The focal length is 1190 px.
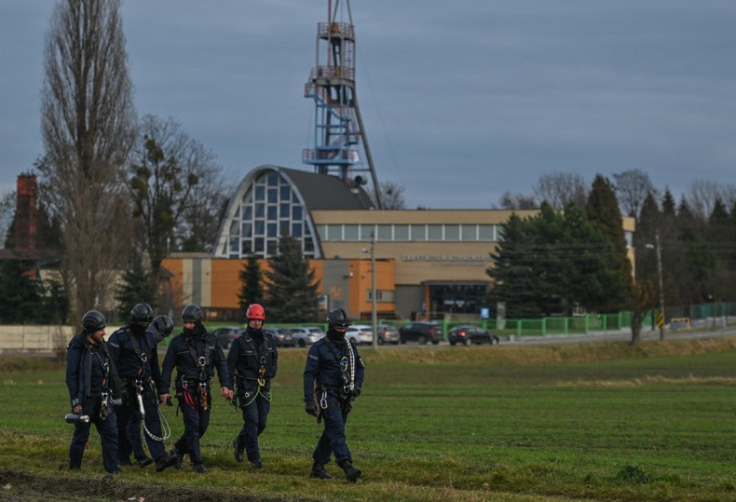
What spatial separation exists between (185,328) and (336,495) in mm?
3346

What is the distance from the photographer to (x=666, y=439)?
20.7 metres

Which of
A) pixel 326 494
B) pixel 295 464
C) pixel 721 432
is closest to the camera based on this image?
pixel 326 494

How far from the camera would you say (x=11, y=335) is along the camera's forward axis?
6622cm

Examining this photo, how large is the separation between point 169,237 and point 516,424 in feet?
192

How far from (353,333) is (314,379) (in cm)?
6076

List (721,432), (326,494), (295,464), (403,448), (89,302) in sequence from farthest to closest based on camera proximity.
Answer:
1. (89,302)
2. (721,432)
3. (403,448)
4. (295,464)
5. (326,494)

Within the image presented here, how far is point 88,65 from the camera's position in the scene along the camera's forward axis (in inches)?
2365

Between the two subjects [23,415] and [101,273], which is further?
[101,273]

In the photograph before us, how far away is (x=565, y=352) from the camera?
67.7 meters

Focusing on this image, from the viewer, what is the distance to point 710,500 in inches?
490

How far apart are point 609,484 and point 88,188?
1890 inches

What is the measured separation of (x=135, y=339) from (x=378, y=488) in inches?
155

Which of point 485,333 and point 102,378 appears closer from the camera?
point 102,378

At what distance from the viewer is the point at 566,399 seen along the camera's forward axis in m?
33.8

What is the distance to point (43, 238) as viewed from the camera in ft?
257

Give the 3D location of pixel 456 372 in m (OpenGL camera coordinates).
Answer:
(4.00, -5.49, -54.05)

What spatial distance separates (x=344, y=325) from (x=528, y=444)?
6332 millimetres

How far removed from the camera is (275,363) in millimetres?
15505

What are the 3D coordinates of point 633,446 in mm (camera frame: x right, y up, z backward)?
(4276, -3144, -19167)

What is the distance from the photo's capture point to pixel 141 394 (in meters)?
15.0

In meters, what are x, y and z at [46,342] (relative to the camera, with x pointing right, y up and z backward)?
(-18.01, -5.11, -66.66)
